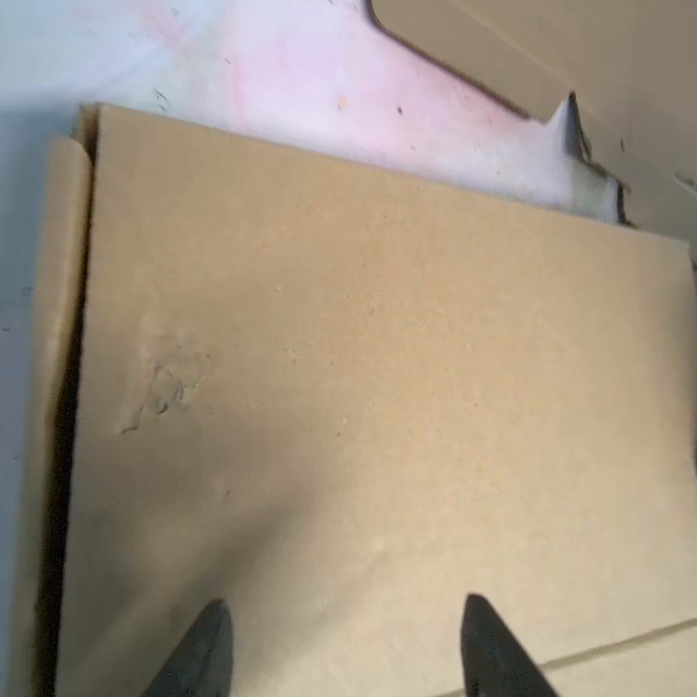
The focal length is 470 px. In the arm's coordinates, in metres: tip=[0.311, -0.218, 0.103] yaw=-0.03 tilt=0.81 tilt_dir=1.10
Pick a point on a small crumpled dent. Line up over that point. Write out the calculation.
Small crumpled dent: pixel (167, 387)
Going straight down, the gripper lands at: (253, 563)
Error right in the picture ≈ -0.030 m
Error up in the picture ≈ 0.052 m
Picture right, in the arm's axes = (cos(yaw), sin(yaw)) = (cos(-0.03), sin(-0.03)) = (1.000, -0.030)
Picture up, in the arm's axes = (-sin(yaw), cos(yaw)) = (0.030, 1.000)
Move = error right × picture right + error up × picture up = -0.030 × (1.000, -0.030) + 0.052 × (0.030, 1.000) = (-0.028, 0.053) m
Target = tip + move = (0.311, -0.218) + (-0.028, 0.053) = (0.283, -0.165) m
Length of the move = √((-0.028)² + 0.053²) = 0.060 m
Lined up before moving (within 0.02 m)? 0.060 ≥ 0.02, so no
